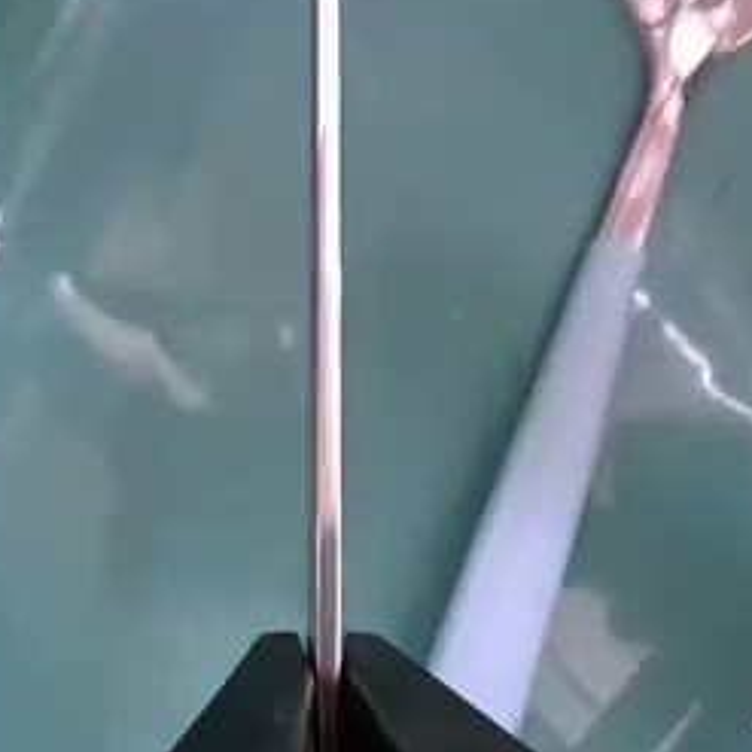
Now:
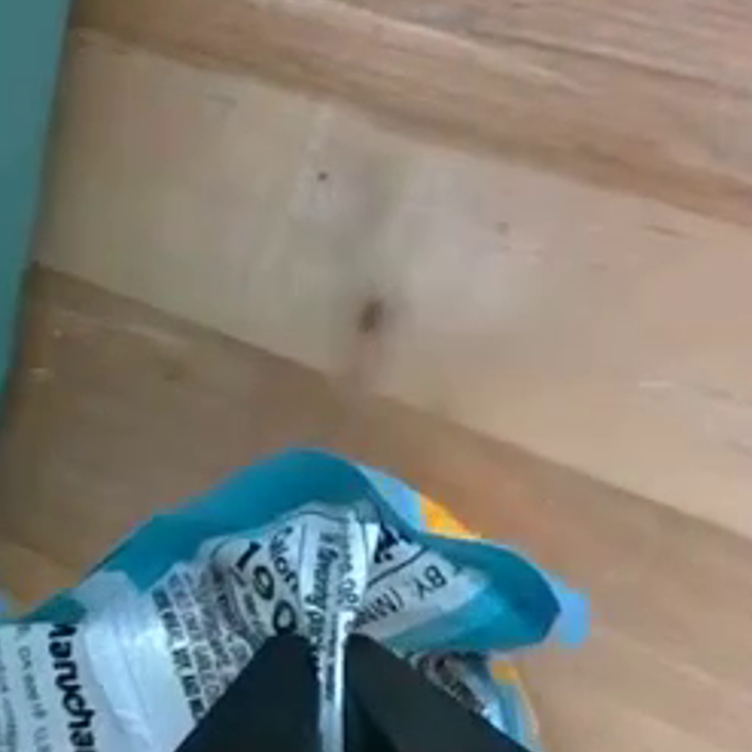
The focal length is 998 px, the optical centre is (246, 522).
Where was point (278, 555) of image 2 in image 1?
out of view
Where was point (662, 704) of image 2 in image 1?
out of view
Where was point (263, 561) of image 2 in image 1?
out of view
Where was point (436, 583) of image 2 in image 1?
out of view
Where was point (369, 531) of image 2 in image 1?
out of view
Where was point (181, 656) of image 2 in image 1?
out of view
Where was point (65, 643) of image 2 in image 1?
out of view
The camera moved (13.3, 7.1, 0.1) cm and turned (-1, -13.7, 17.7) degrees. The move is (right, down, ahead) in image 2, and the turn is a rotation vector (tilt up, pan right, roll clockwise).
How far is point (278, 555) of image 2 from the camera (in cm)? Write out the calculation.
Same point in image 1: out of view, so can't triangulate
Depth ≈ 11.5 cm
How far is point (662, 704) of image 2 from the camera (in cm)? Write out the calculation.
Same point in image 1: out of view, so can't triangulate
Depth ≈ 13.3 cm
